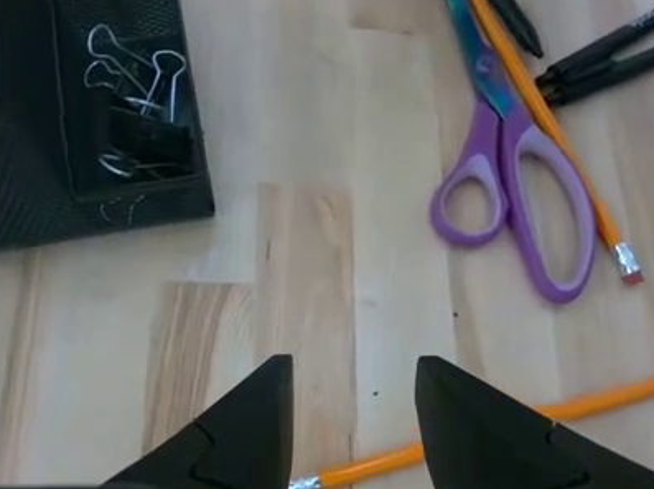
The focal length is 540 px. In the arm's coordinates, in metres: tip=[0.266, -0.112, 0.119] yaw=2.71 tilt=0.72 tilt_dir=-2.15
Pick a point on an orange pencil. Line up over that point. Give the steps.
Orange pencil: pixel (598, 402)
Where the gripper would land: (299, 432)
Offset right in the image ≈ 0.130 m
Offset up in the image ≈ 0.012 m
Image right, in the arm's axes = (cos(yaw), sin(yaw)) = (cos(2.71), sin(2.71)) = (-0.908, 0.418)
Image up, in the arm's axes = (-sin(yaw), cos(yaw)) = (-0.418, -0.908)
Move = offset right * image right + offset up * image up = 0.130 * (-0.908, 0.418) + 0.012 * (-0.418, -0.908) = (-0.123, 0.043) m
Goal = tip + move = (0.266, -0.112) + (-0.123, 0.043) = (0.143, -0.069) m
Length of the move = sqrt((-0.123)^2 + 0.043^2) = 0.130 m
Already lined up (within 0.02 m)? 0.130 >= 0.02, so no
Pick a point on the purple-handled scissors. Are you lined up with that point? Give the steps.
Purple-handled scissors: pixel (504, 139)
Where the gripper would land: (299, 432)
Offset right in the image ≈ 0.099 m
Offset up in the image ≈ 0.139 m
Image right, in the arm's axes = (cos(yaw), sin(yaw)) = (cos(2.71), sin(2.71)) = (-0.908, 0.418)
Image up, in the arm's axes = (-sin(yaw), cos(yaw)) = (-0.418, -0.908)
Move = offset right * image right + offset up * image up = 0.099 * (-0.908, 0.418) + 0.139 * (-0.418, -0.908) = (-0.148, -0.085) m
Goal = tip + move = (0.266, -0.112) + (-0.148, -0.085) = (0.118, -0.197) m
Length of the move = sqrt((-0.148)^2 + (-0.085)^2) = 0.171 m
Lined up (within 0.02 m)? 0.171 >= 0.02, so no
